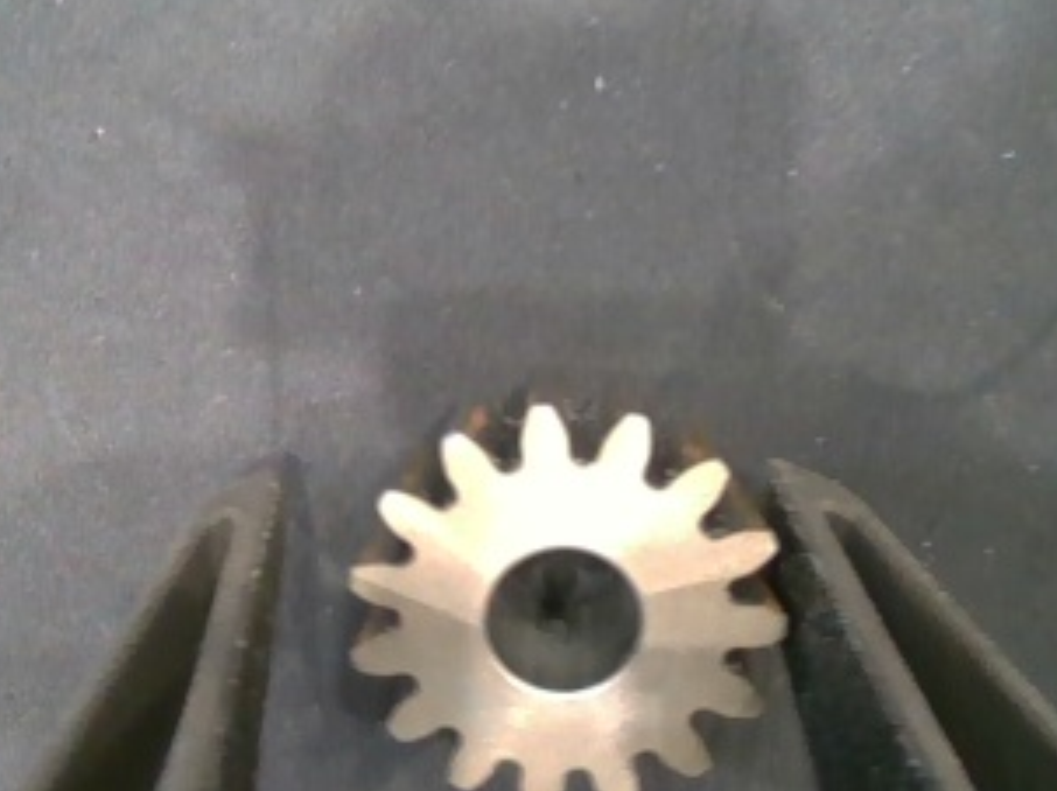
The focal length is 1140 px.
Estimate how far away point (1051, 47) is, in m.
0.11
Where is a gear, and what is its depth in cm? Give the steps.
Location: (561, 624)
Opposite edges: (558, 413), (574, 770)
Span in the image = √((574 - 558)² + (770 - 413)²) = 357 px
Physical span ≈ 3.6 cm
Depth = focal length · physical span / span in the image = 1140 · 3.6 / 357 = 11.5 cm
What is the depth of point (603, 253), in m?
0.12
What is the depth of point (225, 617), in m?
0.10
